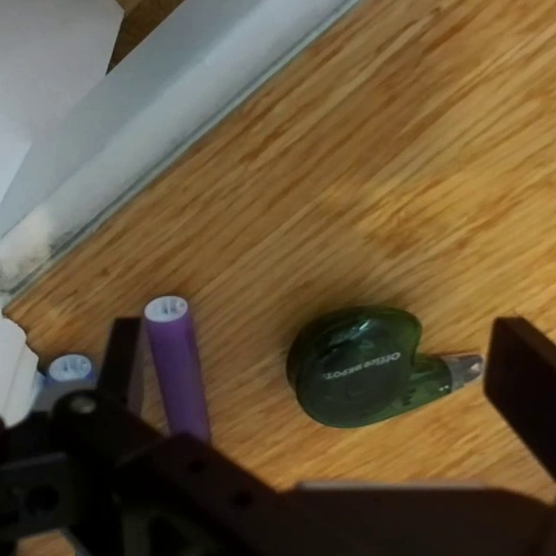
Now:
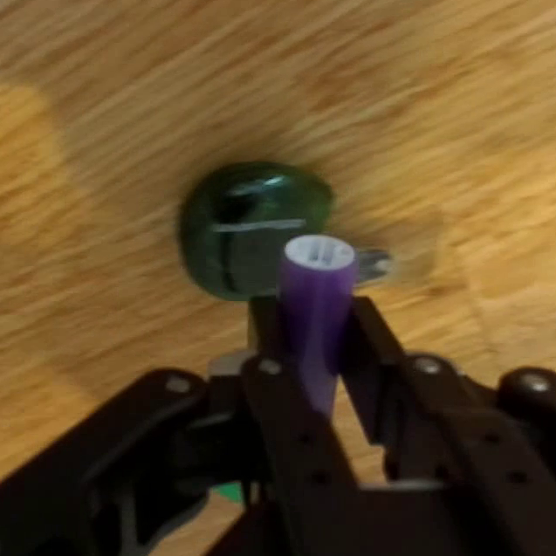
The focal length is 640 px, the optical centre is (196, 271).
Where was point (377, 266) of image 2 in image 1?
[471, 370]
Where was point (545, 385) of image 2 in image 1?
on the gripper
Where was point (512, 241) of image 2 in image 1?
out of view
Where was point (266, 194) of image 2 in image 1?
[361, 337]
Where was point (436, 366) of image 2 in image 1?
on the gripper
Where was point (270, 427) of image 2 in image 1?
on the gripper
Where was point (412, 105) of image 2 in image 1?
[474, 236]
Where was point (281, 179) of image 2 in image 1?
[371, 322]
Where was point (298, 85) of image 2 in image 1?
[370, 242]
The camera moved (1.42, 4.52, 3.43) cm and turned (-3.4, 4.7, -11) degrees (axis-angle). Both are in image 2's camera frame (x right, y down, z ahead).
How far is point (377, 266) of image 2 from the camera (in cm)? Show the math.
Match in image 1: (471, 370)
Lens distortion: small
Corrected for the turn = (471, 370) rotated by (3.4, -4.7, 11) degrees = (390, 373)
Parallax in y = 373 − 266 = 107 px
Pixels from centre = 373 − 271 = 102 px
Depth = (focal length × move down − pixels from centre × move ahead) ÷ parallax = (640 × 4.52 − 102 × 3.43) ÷ 107 = (2892.8 − 349.86) ÷ 107 = 2542.94 ÷ 107 = 23.8 cm
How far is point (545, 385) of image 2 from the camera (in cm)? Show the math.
Match in image 1: it moves with the camera, so can't triangulate
Depth ≈ 11.8 cm
